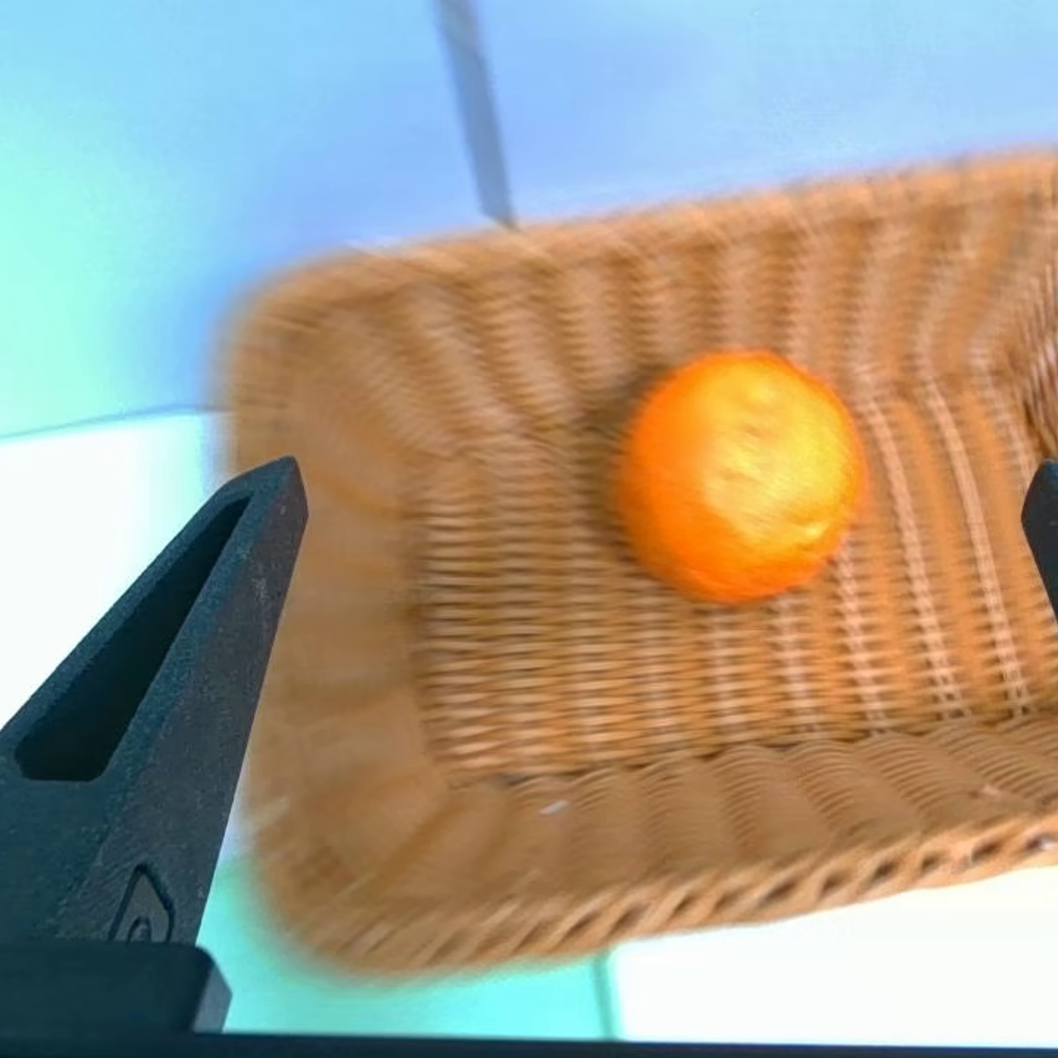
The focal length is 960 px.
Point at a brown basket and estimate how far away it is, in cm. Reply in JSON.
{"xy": [581, 761], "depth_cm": 31.7}
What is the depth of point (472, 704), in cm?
32.5
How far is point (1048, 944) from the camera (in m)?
0.307
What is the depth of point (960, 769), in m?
0.275
